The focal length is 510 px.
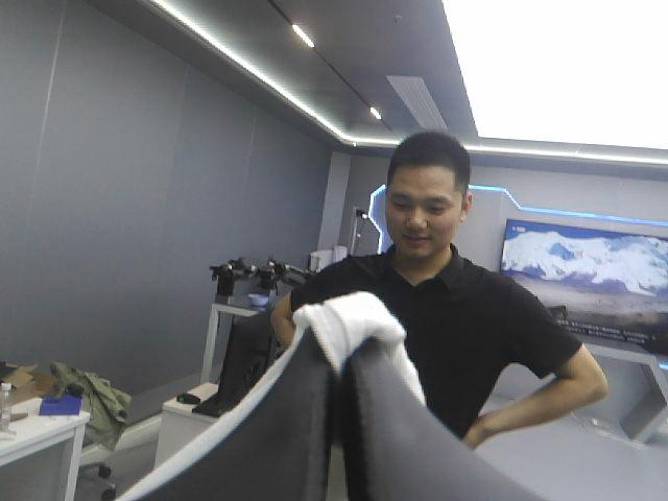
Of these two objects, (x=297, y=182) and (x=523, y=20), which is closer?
(x=523, y=20)

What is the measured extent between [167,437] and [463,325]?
1914 millimetres

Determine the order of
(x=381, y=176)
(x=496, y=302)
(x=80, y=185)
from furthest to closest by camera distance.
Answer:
(x=381, y=176), (x=80, y=185), (x=496, y=302)

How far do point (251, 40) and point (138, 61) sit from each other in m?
0.699

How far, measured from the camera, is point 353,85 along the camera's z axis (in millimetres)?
3758

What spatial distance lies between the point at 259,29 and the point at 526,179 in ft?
10.309

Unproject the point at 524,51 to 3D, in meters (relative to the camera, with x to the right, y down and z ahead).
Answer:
(1.002, -0.912, 2.715)

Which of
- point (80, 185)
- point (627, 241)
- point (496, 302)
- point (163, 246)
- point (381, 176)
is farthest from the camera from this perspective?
point (381, 176)

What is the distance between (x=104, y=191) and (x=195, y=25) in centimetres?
113.8

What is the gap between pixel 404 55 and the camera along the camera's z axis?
123.92 inches

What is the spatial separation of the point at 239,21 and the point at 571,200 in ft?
11.512

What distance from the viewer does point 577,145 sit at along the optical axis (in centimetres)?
434.9

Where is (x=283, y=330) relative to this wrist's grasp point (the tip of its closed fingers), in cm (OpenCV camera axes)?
(-13.0, 23.9, 121.8)

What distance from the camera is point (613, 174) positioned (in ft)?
15.637

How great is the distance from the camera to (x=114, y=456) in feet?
10.294

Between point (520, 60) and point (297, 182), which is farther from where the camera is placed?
point (297, 182)

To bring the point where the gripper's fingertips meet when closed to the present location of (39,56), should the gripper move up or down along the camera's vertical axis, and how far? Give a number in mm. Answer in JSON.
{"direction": "up", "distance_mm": 877}

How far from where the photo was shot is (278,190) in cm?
498.3

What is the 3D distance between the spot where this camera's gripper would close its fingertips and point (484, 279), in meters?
1.069

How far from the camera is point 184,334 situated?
13.053ft

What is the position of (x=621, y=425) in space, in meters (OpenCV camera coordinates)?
(2.688, 1.856, 4.842)

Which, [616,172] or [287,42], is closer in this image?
[287,42]

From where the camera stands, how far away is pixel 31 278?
2744 millimetres

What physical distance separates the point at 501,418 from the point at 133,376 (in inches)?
119.83

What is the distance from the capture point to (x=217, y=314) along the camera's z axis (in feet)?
10.559

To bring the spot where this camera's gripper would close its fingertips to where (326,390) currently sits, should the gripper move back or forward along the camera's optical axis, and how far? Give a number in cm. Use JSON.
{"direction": "back", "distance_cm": 3.3}

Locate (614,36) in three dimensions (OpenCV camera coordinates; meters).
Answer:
(1.325, -0.895, 2.450)
